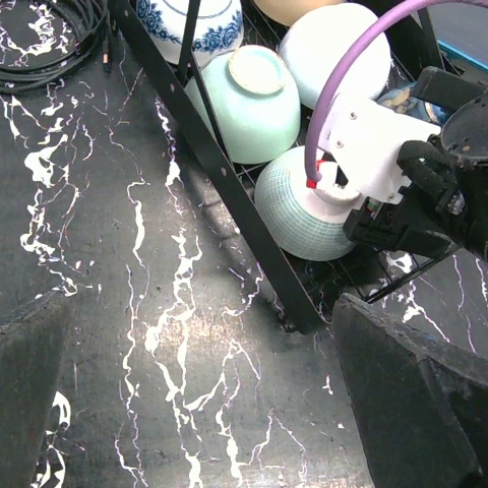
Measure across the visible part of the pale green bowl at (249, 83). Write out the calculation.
Physical size ≈ 8.2 cm
Opposite edges: (216, 117), (297, 89)
Size in pixels = √((297 − 216)² + (117 − 89)²) = 86 px
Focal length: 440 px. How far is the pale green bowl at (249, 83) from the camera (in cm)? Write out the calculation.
Depth = focal length × physical size / size in pixels = 440 × 8.2 / 86 = 42.0 cm
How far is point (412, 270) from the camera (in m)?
0.43
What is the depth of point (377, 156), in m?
0.29
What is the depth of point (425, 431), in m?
0.09
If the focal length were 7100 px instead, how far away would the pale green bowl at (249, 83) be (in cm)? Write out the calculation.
Depth = focal length × physical size / size in pixels = 7100 × 8.2 / 86 = 677.0 cm
